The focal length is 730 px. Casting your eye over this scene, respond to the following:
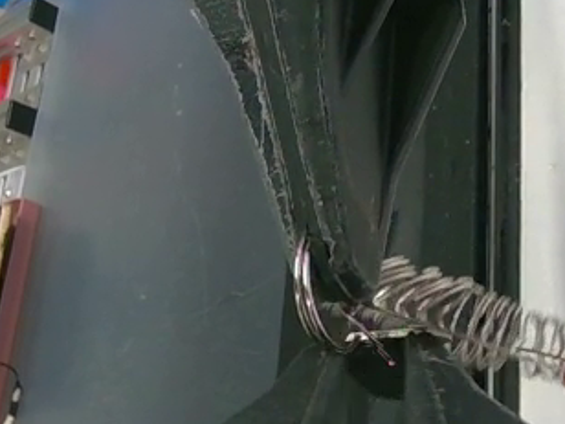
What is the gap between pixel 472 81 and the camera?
1.312ft

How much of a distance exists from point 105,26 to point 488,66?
0.45m

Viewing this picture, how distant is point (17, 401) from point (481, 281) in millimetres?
440

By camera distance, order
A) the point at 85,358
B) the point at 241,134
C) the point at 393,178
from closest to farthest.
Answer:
the point at 393,178 → the point at 241,134 → the point at 85,358

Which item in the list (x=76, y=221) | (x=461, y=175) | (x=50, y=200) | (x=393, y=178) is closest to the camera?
(x=393, y=178)

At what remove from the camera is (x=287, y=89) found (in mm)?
124

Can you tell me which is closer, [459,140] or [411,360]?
[411,360]

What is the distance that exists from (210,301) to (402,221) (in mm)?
159

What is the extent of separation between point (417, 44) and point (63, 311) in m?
0.53

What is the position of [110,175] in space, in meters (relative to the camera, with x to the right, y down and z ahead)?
(-0.142, -0.030, 0.639)

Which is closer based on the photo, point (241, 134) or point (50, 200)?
point (241, 134)

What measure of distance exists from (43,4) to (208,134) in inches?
13.81

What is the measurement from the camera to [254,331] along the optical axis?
460mm

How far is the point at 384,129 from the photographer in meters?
0.15

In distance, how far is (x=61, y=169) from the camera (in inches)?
27.66

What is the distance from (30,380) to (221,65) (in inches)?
12.09

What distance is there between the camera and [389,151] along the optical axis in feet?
0.48

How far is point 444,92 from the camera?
411 mm

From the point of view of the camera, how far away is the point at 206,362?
0.48 meters

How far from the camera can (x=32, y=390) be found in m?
0.62

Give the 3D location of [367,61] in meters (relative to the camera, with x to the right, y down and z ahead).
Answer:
(0.017, -0.030, 0.146)

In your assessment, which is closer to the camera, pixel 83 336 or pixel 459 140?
pixel 459 140

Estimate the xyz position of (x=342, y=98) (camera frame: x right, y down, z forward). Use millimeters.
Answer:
(11, -20, 130)
